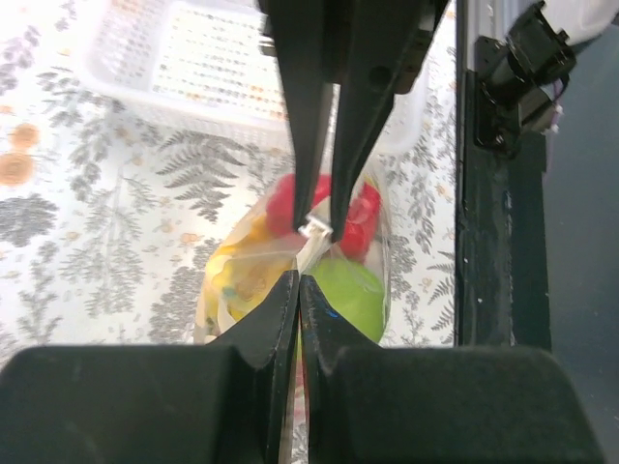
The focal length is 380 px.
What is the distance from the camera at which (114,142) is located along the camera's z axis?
0.437m

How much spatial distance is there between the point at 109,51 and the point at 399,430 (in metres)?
0.484

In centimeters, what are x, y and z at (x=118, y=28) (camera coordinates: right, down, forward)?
(-21.2, -23.9, 43.2)

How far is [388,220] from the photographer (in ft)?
1.537

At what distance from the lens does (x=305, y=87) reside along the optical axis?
0.138 m

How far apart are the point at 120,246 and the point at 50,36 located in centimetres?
28.6

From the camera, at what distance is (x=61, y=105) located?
43.8 centimetres

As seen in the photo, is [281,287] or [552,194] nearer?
[281,287]

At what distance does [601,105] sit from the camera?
0.605 metres

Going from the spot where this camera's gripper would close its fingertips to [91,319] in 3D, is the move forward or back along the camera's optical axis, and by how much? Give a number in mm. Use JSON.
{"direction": "forward", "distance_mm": 231}

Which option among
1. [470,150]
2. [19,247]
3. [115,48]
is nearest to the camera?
[19,247]

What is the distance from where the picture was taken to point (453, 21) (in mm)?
596

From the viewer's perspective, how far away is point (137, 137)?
17.47 inches

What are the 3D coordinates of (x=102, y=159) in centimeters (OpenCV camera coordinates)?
(-22.8, -8.7, 42.9)

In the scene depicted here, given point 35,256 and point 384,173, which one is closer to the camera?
point 35,256

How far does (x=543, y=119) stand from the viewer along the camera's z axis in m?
0.566

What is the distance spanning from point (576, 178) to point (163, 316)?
596mm

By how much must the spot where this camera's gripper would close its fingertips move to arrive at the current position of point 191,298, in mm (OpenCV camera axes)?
(-117, 49, 255)

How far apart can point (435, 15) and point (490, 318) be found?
1.343 feet

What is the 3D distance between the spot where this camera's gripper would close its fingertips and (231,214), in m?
0.302

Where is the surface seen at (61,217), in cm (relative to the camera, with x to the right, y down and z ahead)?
(-25.8, -1.9, 40.3)

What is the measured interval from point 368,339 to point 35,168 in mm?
461

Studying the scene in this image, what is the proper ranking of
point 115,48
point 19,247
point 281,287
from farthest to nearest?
point 115,48 → point 19,247 → point 281,287

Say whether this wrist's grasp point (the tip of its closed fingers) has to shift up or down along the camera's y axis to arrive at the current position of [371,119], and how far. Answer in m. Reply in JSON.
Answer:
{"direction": "up", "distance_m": 0.061}

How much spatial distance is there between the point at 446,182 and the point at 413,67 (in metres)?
0.370

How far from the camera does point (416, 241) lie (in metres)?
0.473
